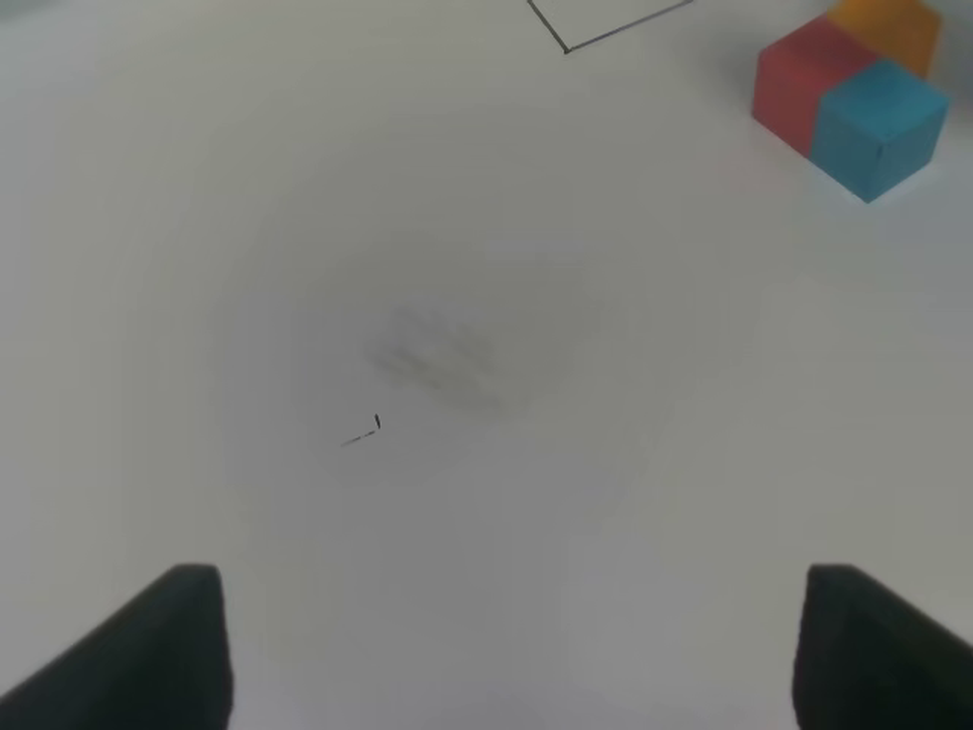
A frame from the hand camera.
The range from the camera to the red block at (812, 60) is 39.0 cm.
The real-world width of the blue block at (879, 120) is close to 4.9 cm.
